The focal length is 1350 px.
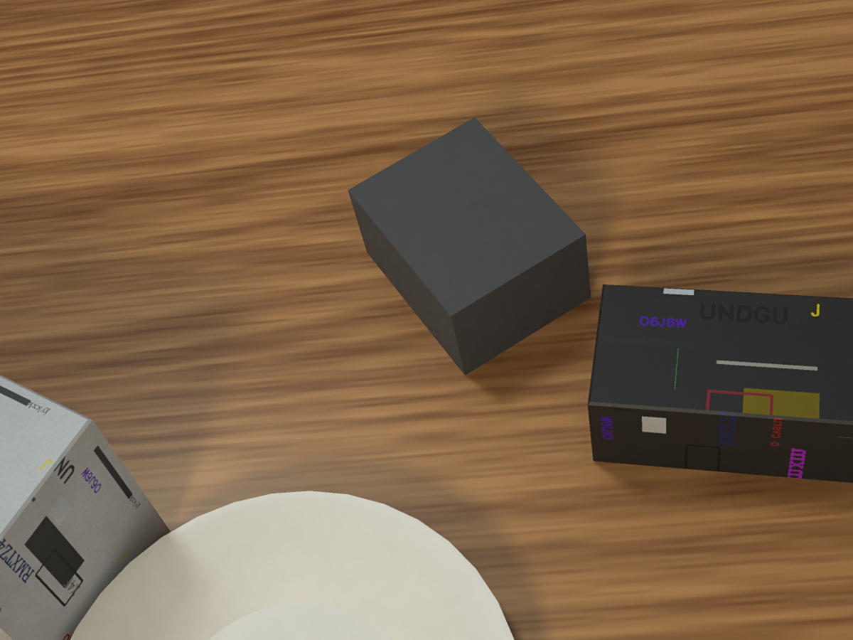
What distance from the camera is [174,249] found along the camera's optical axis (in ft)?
1.682

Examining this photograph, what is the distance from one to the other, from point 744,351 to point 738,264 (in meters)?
0.070

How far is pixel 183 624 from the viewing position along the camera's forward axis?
1.365 feet

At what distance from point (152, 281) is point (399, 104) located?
0.395 ft

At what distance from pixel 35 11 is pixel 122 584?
11.76 inches

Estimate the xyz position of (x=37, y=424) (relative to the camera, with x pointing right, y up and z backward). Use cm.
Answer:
(-11.1, -3.0, -38.5)

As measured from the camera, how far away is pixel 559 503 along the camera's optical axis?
43.0cm

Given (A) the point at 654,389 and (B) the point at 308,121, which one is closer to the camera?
(A) the point at 654,389

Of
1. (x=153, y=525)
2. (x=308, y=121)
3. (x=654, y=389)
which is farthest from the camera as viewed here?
(x=308, y=121)

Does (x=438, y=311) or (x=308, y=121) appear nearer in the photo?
(x=438, y=311)

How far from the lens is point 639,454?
0.426m

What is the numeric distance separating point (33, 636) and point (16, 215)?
0.198m

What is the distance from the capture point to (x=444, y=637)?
39.8 cm

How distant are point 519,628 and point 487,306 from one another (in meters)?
0.103

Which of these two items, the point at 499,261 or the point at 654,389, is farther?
the point at 499,261

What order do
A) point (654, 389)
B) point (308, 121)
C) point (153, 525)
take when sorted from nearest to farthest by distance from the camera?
point (654, 389)
point (153, 525)
point (308, 121)

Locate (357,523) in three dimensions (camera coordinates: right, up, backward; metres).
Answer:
(-0.021, -0.063, -0.418)

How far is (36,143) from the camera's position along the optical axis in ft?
1.823

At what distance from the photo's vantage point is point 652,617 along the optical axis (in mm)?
404

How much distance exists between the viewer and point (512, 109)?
527mm

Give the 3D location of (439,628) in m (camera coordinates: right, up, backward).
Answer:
(0.004, -0.091, -0.400)

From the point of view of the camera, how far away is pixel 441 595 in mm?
403

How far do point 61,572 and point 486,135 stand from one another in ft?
0.668
